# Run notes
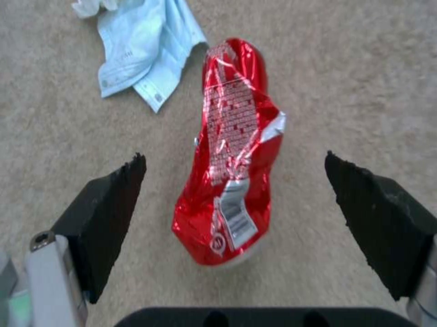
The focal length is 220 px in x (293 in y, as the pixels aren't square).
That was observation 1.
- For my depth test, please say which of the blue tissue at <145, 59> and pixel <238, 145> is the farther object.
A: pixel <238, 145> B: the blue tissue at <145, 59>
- B
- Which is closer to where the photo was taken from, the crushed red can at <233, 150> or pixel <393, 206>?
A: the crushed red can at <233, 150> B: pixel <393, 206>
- B
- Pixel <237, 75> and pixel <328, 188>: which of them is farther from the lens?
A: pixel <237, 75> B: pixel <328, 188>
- B
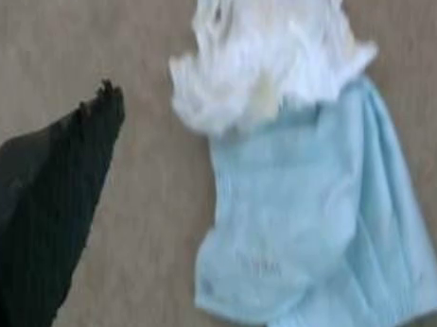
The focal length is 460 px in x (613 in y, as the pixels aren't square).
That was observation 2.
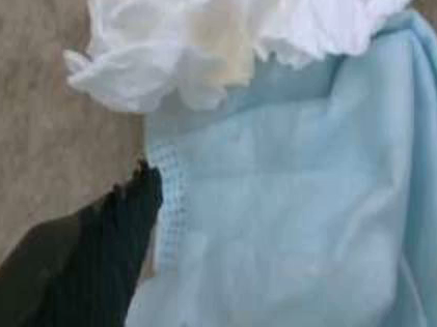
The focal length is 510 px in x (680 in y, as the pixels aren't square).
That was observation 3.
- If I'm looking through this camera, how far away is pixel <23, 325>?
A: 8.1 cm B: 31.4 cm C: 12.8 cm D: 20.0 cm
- A
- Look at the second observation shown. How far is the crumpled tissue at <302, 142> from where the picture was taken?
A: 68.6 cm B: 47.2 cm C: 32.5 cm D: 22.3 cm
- D
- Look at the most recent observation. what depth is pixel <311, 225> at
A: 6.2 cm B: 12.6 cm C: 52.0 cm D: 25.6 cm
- B
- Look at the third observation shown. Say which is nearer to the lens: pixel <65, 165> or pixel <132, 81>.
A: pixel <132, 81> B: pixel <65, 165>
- A
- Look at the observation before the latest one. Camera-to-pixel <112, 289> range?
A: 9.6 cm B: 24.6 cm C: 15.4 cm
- B
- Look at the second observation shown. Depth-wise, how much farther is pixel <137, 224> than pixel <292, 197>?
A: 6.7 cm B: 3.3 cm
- B
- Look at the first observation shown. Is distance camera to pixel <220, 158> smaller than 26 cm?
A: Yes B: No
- A
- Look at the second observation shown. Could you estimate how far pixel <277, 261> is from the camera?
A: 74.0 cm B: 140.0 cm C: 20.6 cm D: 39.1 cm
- C
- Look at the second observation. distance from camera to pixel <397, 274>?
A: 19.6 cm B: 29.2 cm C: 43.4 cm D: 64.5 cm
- A
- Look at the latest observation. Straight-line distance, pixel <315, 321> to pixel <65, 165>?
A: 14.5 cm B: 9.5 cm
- B
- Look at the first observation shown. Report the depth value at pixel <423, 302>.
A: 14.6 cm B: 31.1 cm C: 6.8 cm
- C
